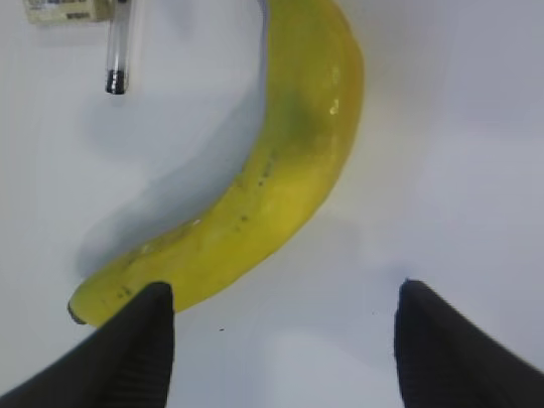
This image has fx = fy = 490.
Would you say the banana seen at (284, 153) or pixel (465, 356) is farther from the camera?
banana seen at (284, 153)
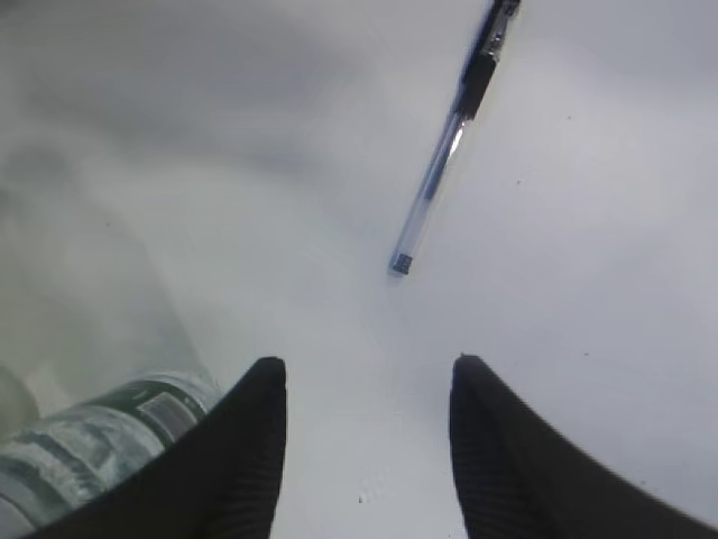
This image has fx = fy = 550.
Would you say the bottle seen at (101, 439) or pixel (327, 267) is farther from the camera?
pixel (327, 267)
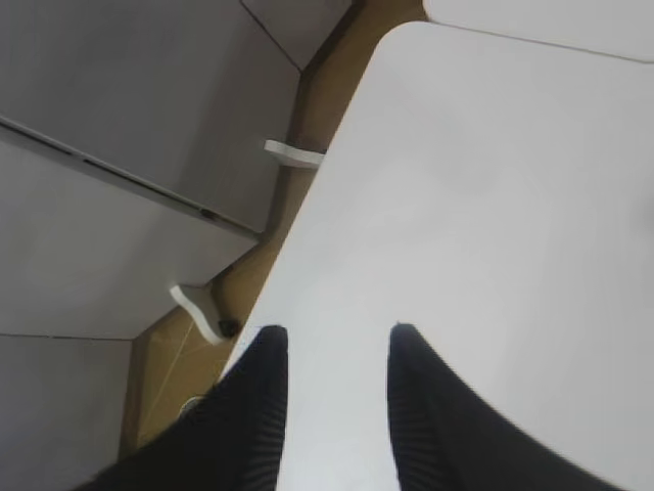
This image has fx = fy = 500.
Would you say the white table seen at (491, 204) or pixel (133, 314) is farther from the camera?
pixel (133, 314)
